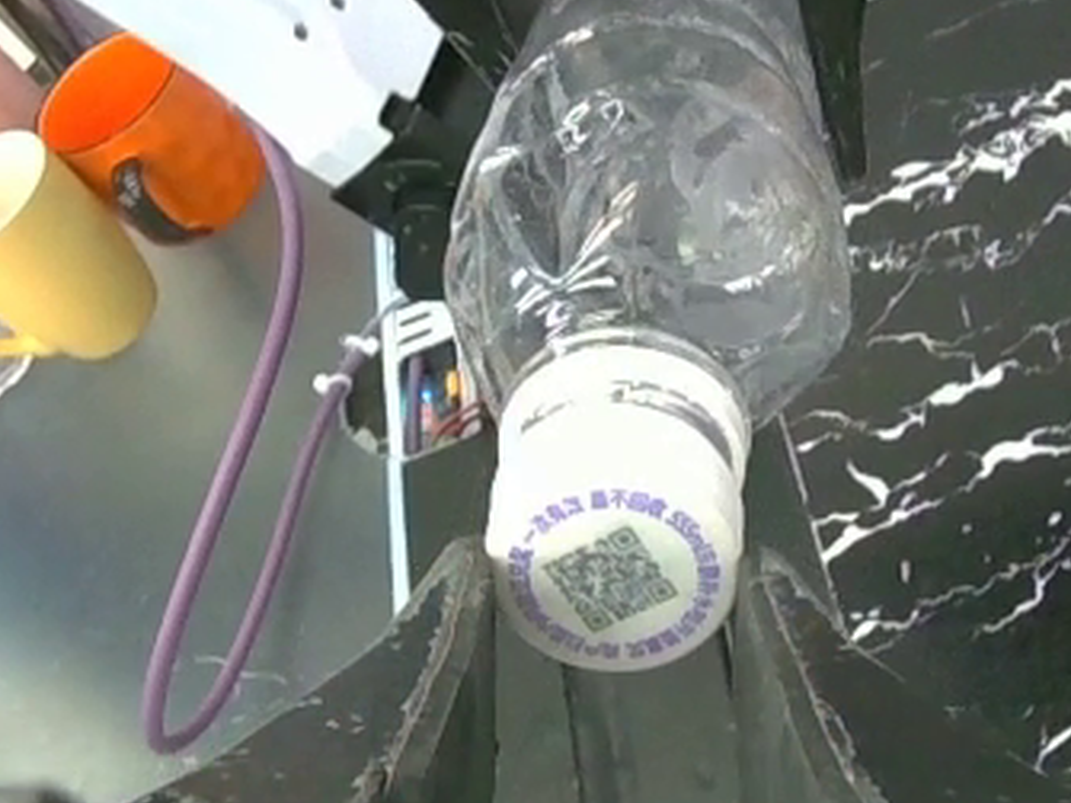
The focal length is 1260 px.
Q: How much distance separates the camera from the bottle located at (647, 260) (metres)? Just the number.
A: 0.169
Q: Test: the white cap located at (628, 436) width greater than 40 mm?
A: nope
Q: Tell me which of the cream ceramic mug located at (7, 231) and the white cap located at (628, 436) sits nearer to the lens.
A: white cap
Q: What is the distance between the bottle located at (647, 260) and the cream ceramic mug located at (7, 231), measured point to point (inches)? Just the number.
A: 19.9
